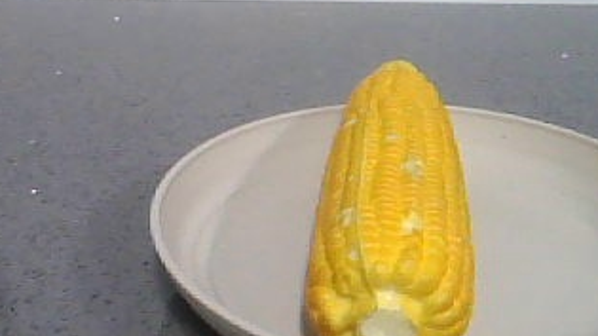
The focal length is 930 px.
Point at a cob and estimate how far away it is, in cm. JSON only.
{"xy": [390, 261], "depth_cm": 26.6}
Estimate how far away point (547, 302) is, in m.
0.31
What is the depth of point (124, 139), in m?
0.44
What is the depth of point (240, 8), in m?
0.65
